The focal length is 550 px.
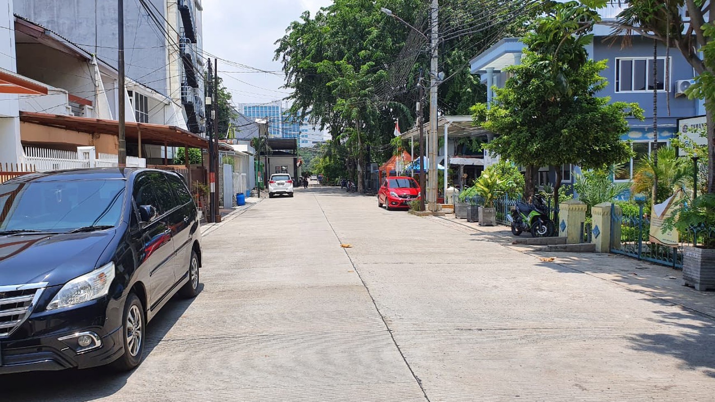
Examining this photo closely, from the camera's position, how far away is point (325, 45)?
42.7 m

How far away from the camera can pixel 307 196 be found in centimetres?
4222

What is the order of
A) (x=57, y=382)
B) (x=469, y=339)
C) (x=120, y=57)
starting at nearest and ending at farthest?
1. (x=57, y=382)
2. (x=469, y=339)
3. (x=120, y=57)

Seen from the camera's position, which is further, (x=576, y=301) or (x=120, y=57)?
(x=120, y=57)

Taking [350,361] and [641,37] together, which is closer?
[350,361]

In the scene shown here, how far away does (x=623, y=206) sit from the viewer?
13492mm

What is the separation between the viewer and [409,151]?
41969 mm

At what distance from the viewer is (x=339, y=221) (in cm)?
2039

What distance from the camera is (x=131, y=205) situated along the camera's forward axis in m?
5.77

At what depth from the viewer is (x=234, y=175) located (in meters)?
33.7

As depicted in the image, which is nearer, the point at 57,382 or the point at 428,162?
the point at 57,382

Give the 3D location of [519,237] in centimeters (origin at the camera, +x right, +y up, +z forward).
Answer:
(446, -101, 1519)

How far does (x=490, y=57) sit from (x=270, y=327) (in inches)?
804

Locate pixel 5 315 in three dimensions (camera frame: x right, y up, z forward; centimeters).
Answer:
(-270, -88, 423)

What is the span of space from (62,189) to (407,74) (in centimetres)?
3283

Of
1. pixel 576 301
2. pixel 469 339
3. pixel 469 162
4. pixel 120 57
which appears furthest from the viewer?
pixel 469 162

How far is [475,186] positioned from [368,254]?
8183 millimetres

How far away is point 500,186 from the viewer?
1844cm

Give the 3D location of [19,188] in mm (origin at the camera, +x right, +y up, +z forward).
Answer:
(-3710, 135, 6059)

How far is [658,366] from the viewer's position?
16.8ft

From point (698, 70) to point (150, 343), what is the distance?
28.3 feet

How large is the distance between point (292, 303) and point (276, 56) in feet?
143

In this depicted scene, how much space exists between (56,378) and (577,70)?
11443mm
